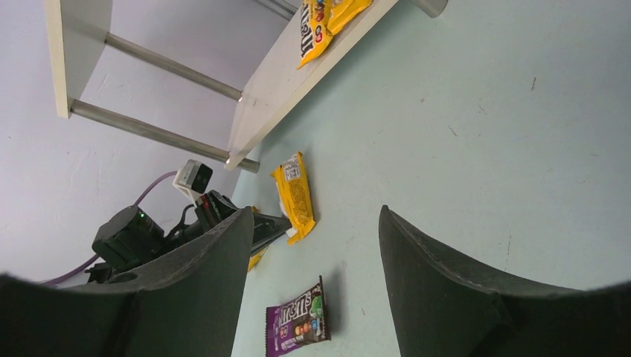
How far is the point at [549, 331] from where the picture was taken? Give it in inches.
About 2 in
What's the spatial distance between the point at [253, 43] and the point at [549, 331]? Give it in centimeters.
About 86 cm
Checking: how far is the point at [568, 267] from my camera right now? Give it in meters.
About 0.18 m
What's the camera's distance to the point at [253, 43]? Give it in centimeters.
About 80 cm
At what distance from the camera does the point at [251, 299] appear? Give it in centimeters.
About 52 cm
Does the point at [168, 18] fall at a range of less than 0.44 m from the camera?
No
